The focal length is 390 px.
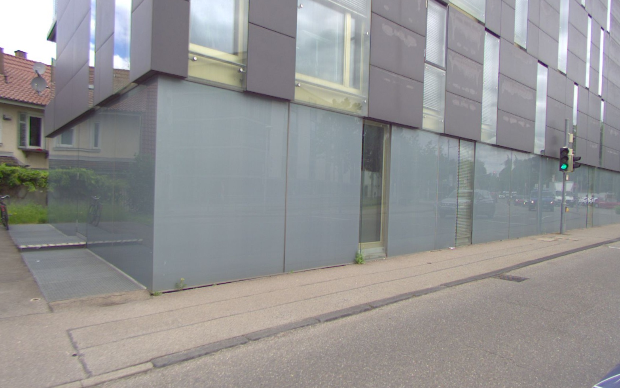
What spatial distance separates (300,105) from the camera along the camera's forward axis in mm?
7197

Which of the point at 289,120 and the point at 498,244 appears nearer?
the point at 289,120

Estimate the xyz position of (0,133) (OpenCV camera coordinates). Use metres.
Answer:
(-15.37, -2.88, 18.77)

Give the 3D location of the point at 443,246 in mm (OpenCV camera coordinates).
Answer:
(3501, 1327, 10532)

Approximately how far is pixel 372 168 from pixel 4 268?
7.99 metres

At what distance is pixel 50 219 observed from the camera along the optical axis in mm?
13832

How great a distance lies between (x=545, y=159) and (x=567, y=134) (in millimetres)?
1715

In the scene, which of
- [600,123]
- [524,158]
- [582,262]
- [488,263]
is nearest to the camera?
[488,263]

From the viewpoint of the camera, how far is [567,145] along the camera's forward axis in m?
15.6

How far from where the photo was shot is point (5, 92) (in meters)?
18.6

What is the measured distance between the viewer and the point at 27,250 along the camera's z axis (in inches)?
309

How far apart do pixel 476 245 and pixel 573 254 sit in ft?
7.29

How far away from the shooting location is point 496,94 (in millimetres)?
12268

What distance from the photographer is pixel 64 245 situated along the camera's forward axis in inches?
340

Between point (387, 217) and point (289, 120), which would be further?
point (387, 217)

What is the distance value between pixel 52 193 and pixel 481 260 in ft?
53.7

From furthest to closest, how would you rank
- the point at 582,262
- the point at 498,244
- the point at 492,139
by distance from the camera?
the point at 492,139 > the point at 498,244 > the point at 582,262

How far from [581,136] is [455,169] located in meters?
10.0

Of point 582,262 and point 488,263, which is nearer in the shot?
point 488,263

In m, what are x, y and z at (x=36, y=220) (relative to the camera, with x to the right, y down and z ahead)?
(-9.75, 0.90, 13.57)

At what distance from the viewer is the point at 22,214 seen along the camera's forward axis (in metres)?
13.5

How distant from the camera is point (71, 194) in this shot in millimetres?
16531

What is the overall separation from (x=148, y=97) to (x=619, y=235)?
1663cm
